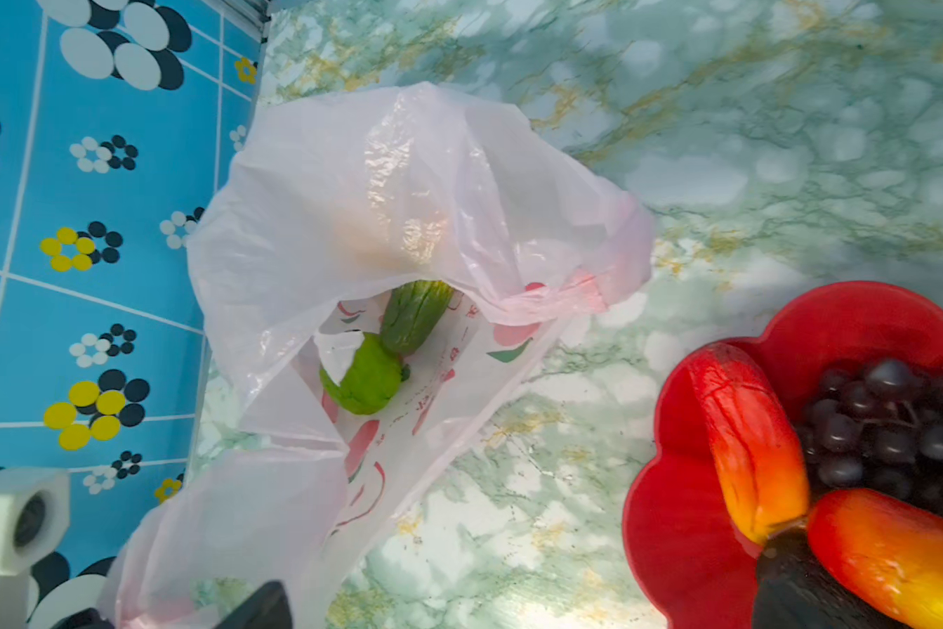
[request] Sweeping left in the camera image, does the gripper travel toward or away from the red-yellow-green fruit at <938, 578>?
[reply] away from
[request] For someone facing the lens head-on, which arm, right or left, could reach the red-yellow-green fruit at <938, 578> without crossing their body?
[reply] left
